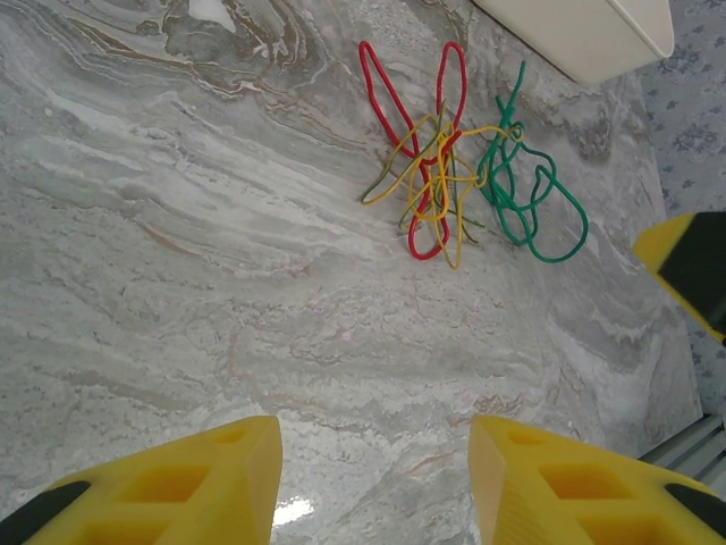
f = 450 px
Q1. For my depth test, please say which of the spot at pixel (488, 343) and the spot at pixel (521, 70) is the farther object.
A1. the spot at pixel (521, 70)

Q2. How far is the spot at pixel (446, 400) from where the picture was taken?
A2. roughly 259 millimeters

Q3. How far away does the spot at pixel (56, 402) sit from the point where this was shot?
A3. roughly 144 millimeters

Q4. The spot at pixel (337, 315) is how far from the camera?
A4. roughly 220 millimeters

